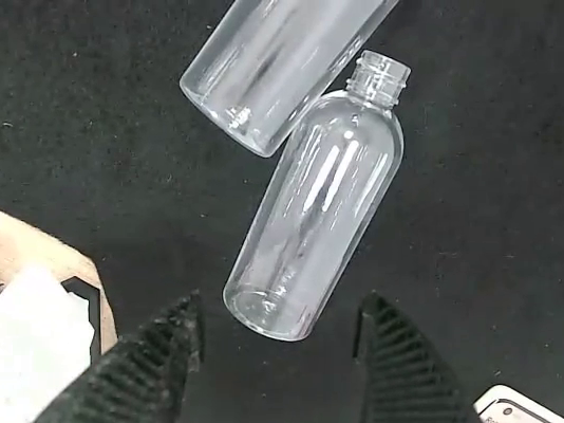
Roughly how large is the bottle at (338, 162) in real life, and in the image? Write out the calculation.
Actual size ≈ 11.2 cm
Edge pixels: (251, 328), (393, 60)
Apparent size = √((393 - 251)² + (328 - 60)²) = 303 px
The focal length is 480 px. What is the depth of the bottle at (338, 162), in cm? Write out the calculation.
Depth = focal length × actual size / apparent size = 480 × 11.2 / 303 = 17.7 cm
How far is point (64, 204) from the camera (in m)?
0.203
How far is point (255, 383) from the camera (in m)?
0.250
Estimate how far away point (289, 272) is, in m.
0.185
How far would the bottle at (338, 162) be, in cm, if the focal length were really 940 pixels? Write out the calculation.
Depth = focal length × actual size / apparent size = 940 × 11.2 / 303 = 34.7 cm
